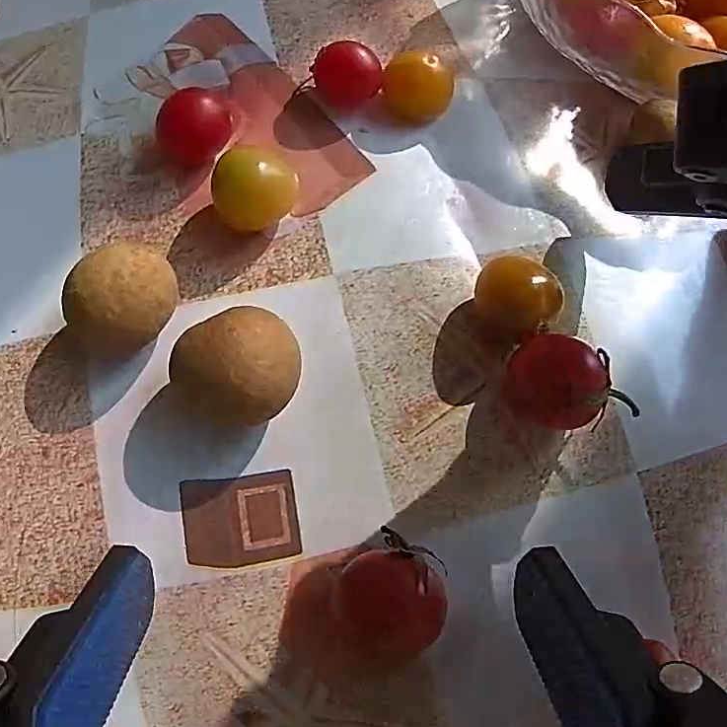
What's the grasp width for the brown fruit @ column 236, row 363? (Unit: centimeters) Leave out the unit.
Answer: 2.6
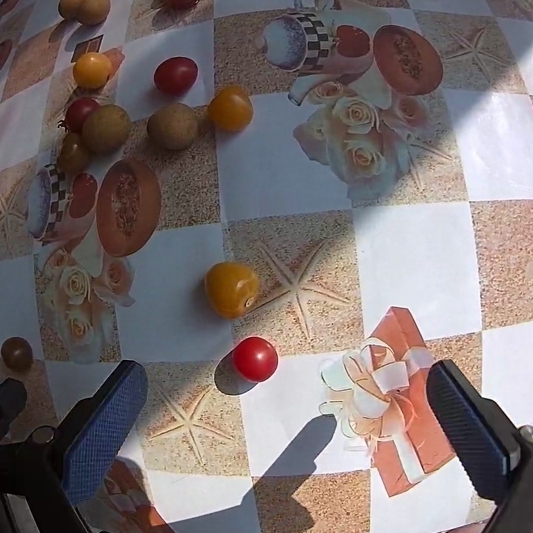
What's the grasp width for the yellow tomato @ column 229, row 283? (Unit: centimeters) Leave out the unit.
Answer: 2.3
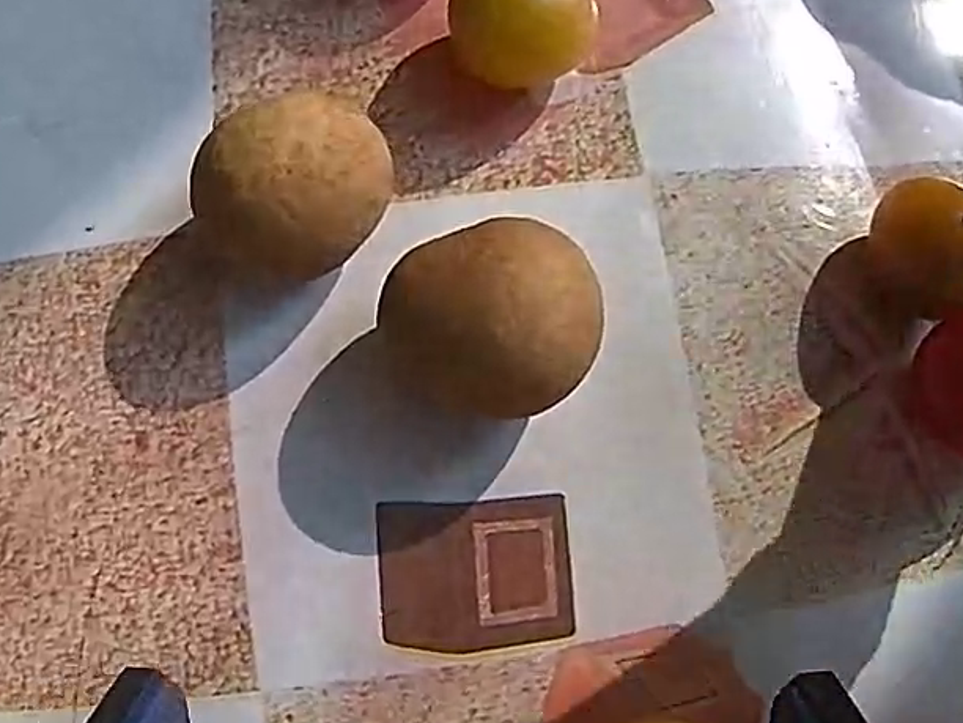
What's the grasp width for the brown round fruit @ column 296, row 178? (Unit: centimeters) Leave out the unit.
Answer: 2.4
